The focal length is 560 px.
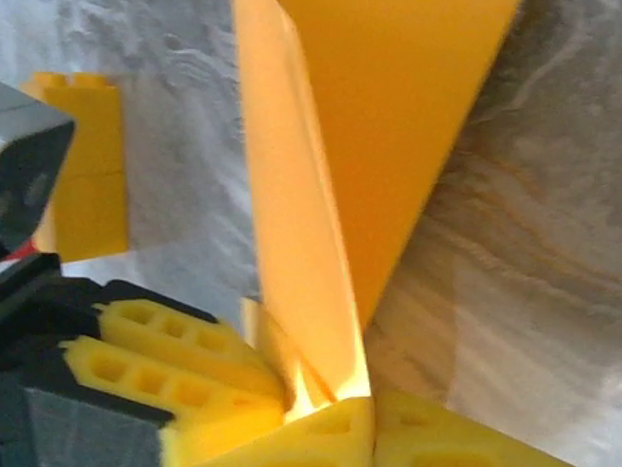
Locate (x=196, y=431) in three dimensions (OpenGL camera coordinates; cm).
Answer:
(-2.9, -5.1, -14.9)

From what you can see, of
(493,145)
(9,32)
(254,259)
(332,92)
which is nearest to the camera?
(332,92)

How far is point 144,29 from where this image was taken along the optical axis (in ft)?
0.741

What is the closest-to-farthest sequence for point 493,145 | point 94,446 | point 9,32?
point 493,145 < point 94,446 < point 9,32

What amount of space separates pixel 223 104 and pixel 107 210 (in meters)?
0.104

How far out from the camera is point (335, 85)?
0.088 metres

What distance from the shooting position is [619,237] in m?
0.094

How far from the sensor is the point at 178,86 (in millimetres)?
212

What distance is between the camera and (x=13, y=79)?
0.391 metres

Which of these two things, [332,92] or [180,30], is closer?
[332,92]

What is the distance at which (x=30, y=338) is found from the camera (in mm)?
165

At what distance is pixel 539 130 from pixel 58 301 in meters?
0.147

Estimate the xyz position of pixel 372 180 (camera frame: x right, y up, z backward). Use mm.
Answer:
(10, 9, -92)

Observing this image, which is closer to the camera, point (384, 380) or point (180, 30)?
point (384, 380)

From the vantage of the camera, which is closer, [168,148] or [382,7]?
[382,7]

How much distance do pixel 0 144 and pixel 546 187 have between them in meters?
0.118

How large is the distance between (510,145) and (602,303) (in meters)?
0.035

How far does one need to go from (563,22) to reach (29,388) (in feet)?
0.475

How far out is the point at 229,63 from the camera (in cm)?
18.2

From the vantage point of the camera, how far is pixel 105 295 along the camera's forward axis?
7.44 inches

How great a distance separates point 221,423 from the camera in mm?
155

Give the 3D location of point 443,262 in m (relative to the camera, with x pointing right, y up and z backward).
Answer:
(0.030, -0.007, -0.127)

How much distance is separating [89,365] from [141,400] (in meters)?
0.018
